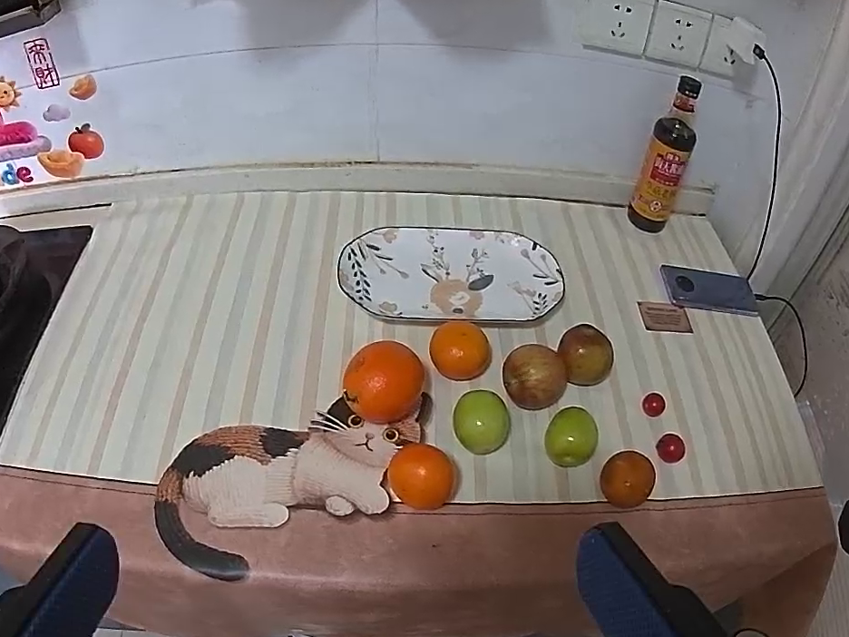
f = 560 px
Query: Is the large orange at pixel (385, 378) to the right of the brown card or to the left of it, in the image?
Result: Left.
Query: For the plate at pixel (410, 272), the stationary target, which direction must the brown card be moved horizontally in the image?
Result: Left.
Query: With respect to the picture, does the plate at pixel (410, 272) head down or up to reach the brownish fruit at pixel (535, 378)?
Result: Down.
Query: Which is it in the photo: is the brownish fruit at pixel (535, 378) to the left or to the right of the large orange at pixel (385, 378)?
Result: Right.
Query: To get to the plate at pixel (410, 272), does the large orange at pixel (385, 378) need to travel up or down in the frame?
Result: Up.
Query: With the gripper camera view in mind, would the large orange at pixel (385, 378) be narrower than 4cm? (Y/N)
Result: N.
